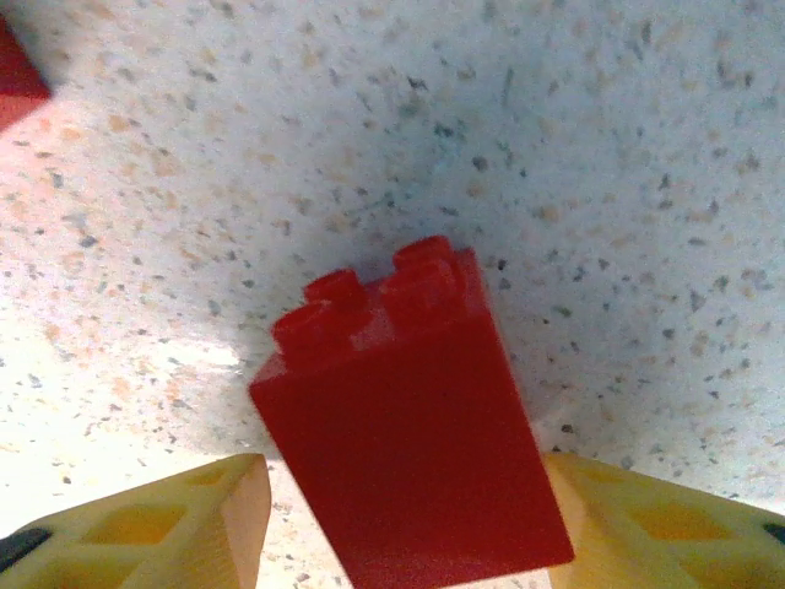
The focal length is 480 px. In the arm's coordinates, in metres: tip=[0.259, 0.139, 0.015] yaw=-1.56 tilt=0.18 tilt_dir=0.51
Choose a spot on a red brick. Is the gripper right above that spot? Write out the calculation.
Red brick: at (411, 455)
Where the gripper would land: (401, 477)
Offset right in the picture: about 0.003 m
Offset up in the picture: about 0.018 m
Picture right, in the arm's axes = (cos(yaw), sin(yaw)) = (cos(-1.56), sin(-1.56)) = (0.011, -1.000)
Picture up, in the arm's axes = (-sin(yaw), cos(yaw)) = (1.000, 0.011)
Move = offset right * picture right + offset up * picture up = 0.003 * (0.011, -1.000) + 0.018 * (1.000, 0.011) = (0.018, -0.003) m
Target = tip + move = (0.259, 0.139) + (0.018, -0.003) = (0.277, 0.136) m
Length of the move = sqrt(0.018^2 + (-0.003)^2) = 0.018 m
Lined up (within 0.02 m)? 0.018 < 0.02, so yes
